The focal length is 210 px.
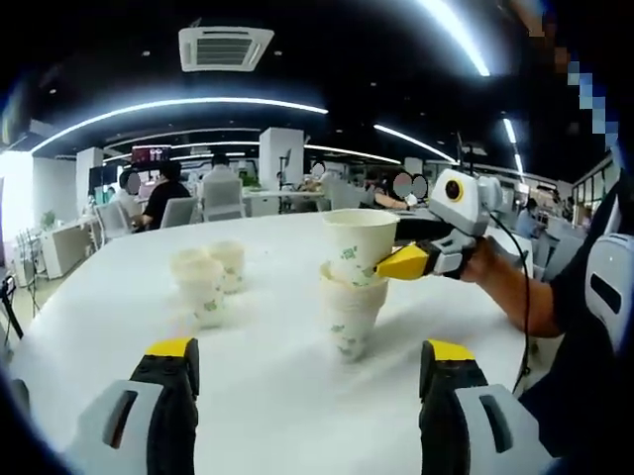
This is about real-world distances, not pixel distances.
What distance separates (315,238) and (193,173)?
5966 millimetres

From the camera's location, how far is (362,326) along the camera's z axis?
0.628ft

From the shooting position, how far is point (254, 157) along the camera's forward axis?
560.8 centimetres

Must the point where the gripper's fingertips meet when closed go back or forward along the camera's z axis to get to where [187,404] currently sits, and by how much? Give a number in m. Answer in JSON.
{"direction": "back", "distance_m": 0.071}

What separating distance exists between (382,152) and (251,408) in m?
5.895

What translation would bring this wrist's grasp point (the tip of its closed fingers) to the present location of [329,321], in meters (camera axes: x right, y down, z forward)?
(0.017, 0.020, 0.069)

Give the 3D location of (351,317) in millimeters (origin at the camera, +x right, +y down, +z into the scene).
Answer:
(34, 64, 183)

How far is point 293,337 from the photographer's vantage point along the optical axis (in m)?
0.256

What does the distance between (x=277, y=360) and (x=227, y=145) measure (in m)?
6.400

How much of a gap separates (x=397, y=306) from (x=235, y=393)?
279 millimetres

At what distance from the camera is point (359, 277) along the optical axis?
170mm

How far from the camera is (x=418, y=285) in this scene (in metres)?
0.392

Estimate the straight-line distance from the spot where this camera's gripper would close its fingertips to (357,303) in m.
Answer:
0.066

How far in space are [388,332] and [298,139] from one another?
6067 mm

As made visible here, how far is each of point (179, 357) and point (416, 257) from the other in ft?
0.593

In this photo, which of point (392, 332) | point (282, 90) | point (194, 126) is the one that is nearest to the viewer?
point (392, 332)

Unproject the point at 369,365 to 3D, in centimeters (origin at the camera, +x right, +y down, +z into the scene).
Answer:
(6.4, 13.6, 20.8)

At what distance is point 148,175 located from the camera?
2129 millimetres

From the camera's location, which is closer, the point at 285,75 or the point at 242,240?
the point at 242,240

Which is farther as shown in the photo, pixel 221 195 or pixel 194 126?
pixel 194 126

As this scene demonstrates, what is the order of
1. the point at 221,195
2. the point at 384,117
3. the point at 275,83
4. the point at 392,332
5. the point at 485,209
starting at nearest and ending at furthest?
the point at 485,209, the point at 392,332, the point at 221,195, the point at 275,83, the point at 384,117

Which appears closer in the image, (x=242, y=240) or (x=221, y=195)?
(x=242, y=240)

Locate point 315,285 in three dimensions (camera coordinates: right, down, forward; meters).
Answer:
(0.003, 0.073, 0.401)

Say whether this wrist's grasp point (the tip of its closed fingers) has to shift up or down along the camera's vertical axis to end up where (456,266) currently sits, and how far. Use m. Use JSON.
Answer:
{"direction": "up", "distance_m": 0.031}

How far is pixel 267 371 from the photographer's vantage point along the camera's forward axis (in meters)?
0.199

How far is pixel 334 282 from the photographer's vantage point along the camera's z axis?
0.574ft

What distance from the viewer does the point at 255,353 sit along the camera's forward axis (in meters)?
0.224
